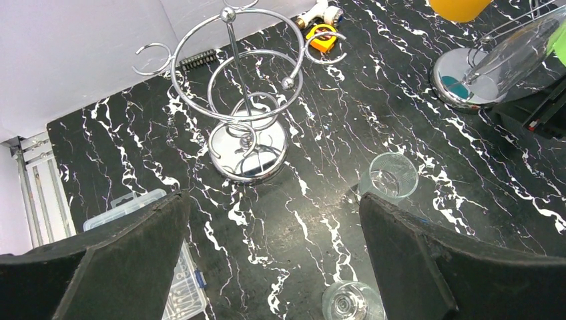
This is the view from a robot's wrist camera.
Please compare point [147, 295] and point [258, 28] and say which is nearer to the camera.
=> point [147, 295]
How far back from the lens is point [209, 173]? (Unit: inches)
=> ~20.7 inches
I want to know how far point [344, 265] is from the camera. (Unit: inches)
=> ~18.2 inches
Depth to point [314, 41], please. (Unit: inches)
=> ~23.9 inches
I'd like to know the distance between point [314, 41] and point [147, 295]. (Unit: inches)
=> ~23.6 inches
